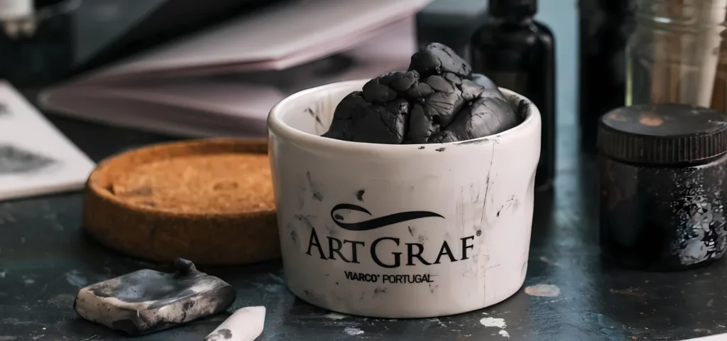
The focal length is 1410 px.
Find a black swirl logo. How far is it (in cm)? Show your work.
Pixel: (375, 221)
Opposite edges: (332, 218), (443, 217)
Span in pixels = √((443 − 332)² + (218 − 217)²) = 111 px
Physical span ≈ 3.5 cm
Distance = focal length × physical span / span in pixels = 1410 × 3.5 / 111 = 44.5 cm
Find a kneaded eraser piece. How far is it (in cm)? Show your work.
Pixel: (153, 300)
Opposite edges: (74, 308), (233, 290)
Span in pixels = √((233 − 74)² + (308 − 290)²) = 160 px
Physical span ≈ 5.2 cm
Distance = focal length × physical span / span in pixels = 1410 × 5.2 / 160 = 45.8 cm
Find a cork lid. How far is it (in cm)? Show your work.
Pixel: (185, 203)
Opposite edges: (85, 202), (274, 204)
Span in pixels = √((274 − 85)² + (204 − 202)²) = 189 px
Physical span ≈ 7.1 cm
Distance = focal length × physical span / span in pixels = 1410 × 7.1 / 189 = 53.0 cm
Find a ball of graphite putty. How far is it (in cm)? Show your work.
Pixel: (424, 104)
Opposite edges: (334, 114), (502, 95)
Span in pixels = √((502 − 334)² + (114 − 95)²) = 169 px
Physical span ≈ 5.4 cm
Distance = focal length × physical span / span in pixels = 1410 × 5.4 / 169 = 45.1 cm
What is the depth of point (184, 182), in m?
0.551
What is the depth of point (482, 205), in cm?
44.7
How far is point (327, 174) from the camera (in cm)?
44.5
